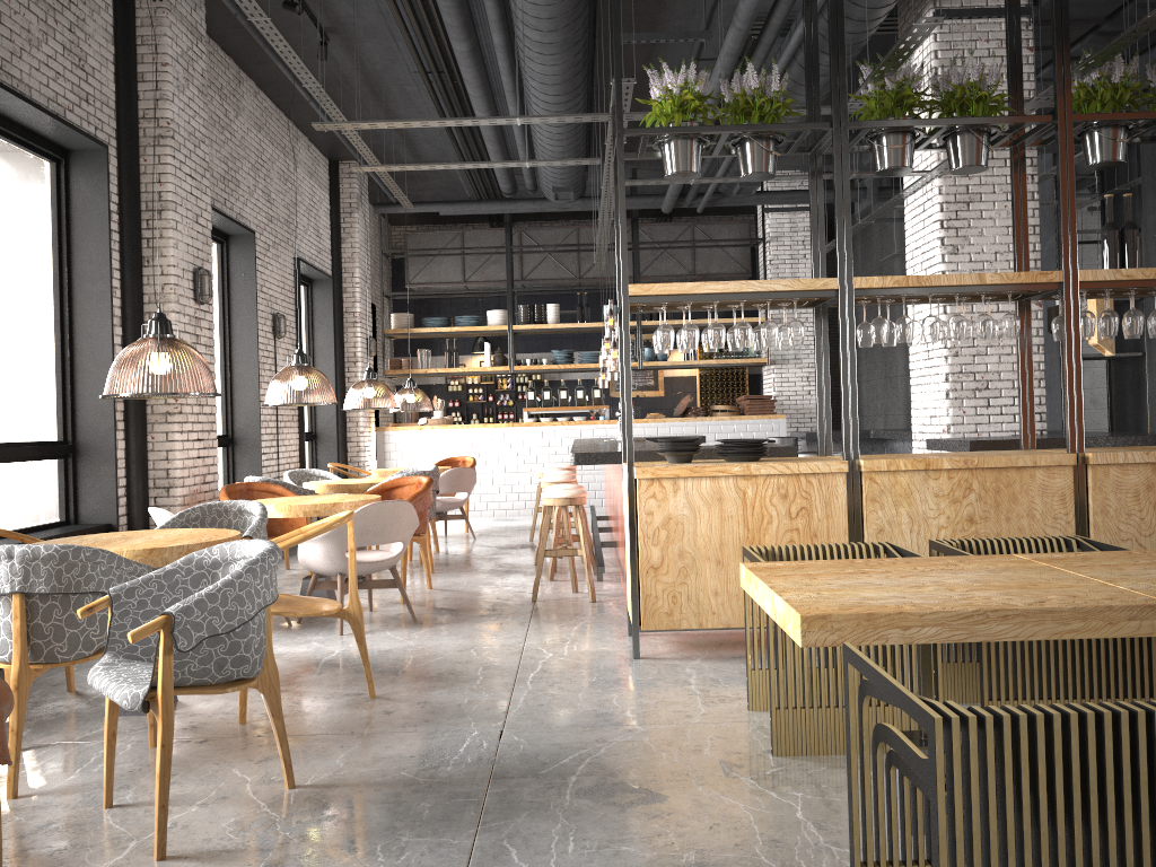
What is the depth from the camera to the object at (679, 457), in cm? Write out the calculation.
Edge pixels: (661, 453), (698, 451)
Actual size across the line of sight ≈ 21.2 cm
Size in pixels = √((698 − 661)² + (453 − 451)²) = 37 px
Focal length ≈ 1000 px
Depth = focal length × actual size / size in pixels = 1000 × 21.2 / 37 = 573.0 cm
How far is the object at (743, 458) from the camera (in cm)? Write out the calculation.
Edge pixels: (718, 458), (762, 458)
Actual size across the line of sight ≈ 25.2 cm
Size in pixels = 762 − 718 = 44 px
Depth = focal length × actual size / size in pixels = 1000 × 25.2 / 44 = 572.7 cm
